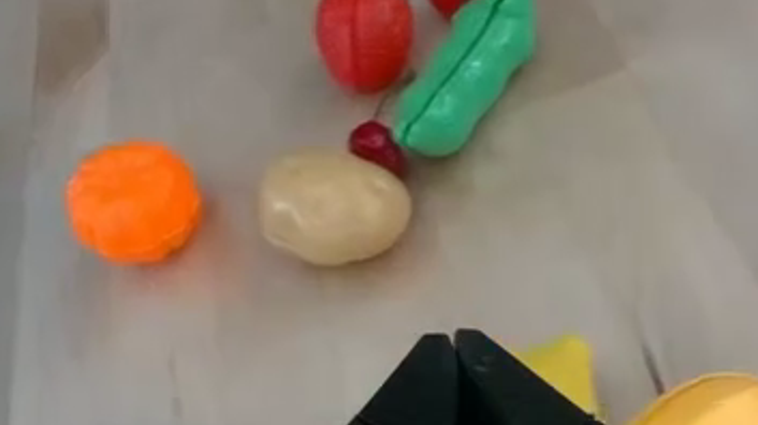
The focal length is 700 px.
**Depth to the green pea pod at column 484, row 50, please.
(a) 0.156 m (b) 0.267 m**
(b)

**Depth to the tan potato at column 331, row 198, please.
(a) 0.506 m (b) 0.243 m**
(b)

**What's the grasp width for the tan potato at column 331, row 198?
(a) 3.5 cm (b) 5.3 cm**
(b)

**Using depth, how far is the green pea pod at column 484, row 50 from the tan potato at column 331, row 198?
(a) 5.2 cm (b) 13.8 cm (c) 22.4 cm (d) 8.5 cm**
(d)

